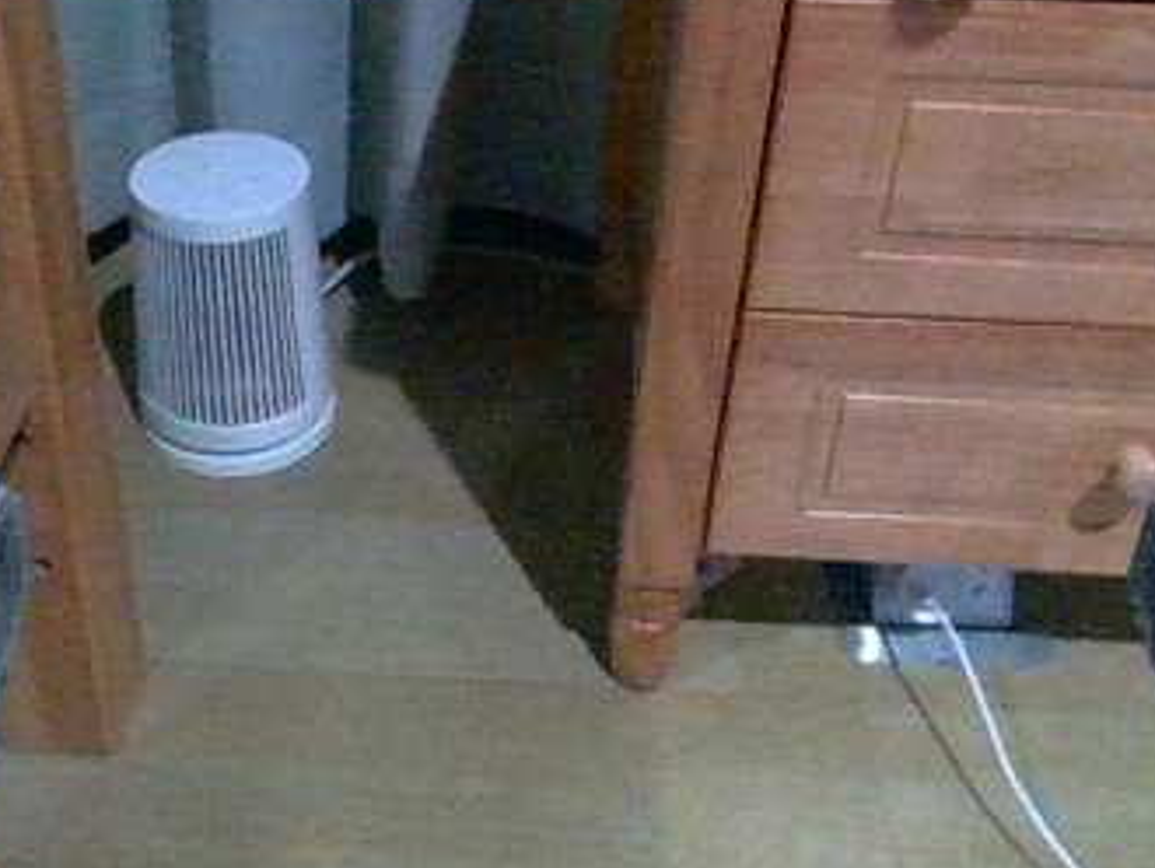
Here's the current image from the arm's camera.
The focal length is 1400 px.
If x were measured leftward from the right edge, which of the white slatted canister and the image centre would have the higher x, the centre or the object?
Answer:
the object
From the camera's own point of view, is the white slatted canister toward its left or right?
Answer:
left
